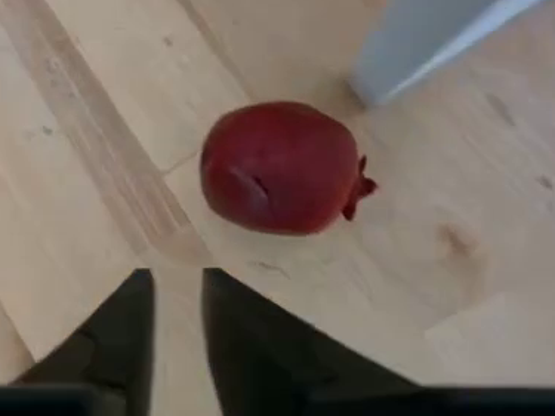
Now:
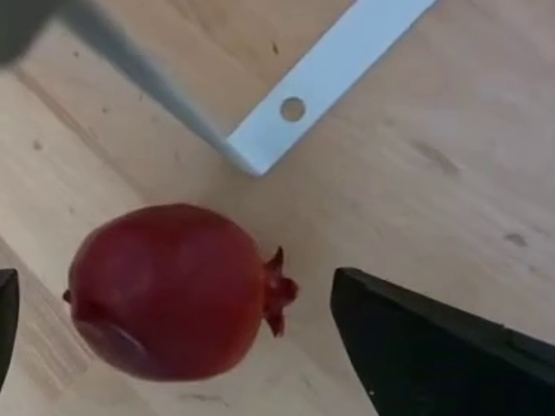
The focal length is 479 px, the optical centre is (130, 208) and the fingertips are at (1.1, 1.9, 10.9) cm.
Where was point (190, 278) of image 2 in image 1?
[311, 157]
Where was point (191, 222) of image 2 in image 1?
[316, 118]
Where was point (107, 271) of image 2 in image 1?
[248, 141]
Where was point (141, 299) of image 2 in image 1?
[273, 164]
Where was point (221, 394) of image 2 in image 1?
[282, 266]
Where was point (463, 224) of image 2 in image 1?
[508, 164]
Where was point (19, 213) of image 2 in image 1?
[140, 97]
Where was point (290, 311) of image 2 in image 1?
[363, 204]
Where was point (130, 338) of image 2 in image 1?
[260, 191]
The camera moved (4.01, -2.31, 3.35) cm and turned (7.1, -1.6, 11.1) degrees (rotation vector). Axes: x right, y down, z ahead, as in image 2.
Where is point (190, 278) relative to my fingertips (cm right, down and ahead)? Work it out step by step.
Same point in image 1: (311, 157)
Lens distortion: small
Without the rotation = (311, 157) rotated by (-7.1, 1.6, -11.1) degrees = (317, 181)
Shift in x = 317 - 190 = 127 px
Pixels from centre = 317 - 130 = 187 px
Depth = (focal length × move right - pixels from centre × move ahead) / shift = (479 × 4.01 - 187 × 3.35) / 127 = (1920.79 - 626.45) / 127 = 1294.34 / 127 = 10.2 cm
Right of the camera = (x - centre x) × depth / focal length = (190 - 130) × 10.2 / 479 = 1.3 cm
Down from the camera = (y - centre y) × depth / focal length = (278 - 208) × 10.2 / 479 = 1.5 cm
Offset = (right, down, depth) - fingertips = (1.3, 1.5, 10.2) - (1.1, 1.9, 10.9) = (0.2, -0.4, -0.7) cm
Between the fingers? yes
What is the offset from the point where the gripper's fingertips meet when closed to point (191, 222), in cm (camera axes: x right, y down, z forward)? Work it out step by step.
Same point in image 1: (316, 118)
Lens distortion: small
Without the rotation = (316, 118) rotated by (-7.1, 1.6, -11.1) degrees = (313, 142)
Shift in x = 313 - 191 = 122 px
Pixels from centre = 313 - 130 = 183 px
Depth = (focal length × move right - pixels from centre × move ahead) / shift = (479 × 4.01 - 183 × 3.35) / 122 = (1920.79 - 613.05) / 122 = 1307.74 / 122 = 10.7 cm
Right of the camera = (x - centre x) × depth / focal length = (191 - 130) × 10.7 / 479 = 1.4 cm
Down from the camera = (y - centre y) × depth / focal length = (222 - 208) × 10.7 / 479 = 0.3 cm
Offset = (right, down, depth) - fingertips = (1.4, 0.3, 10.7) - (1.1, 1.9, 10.9) = (0.3, -1.6, -0.2) cm
Between the fingers? maybe
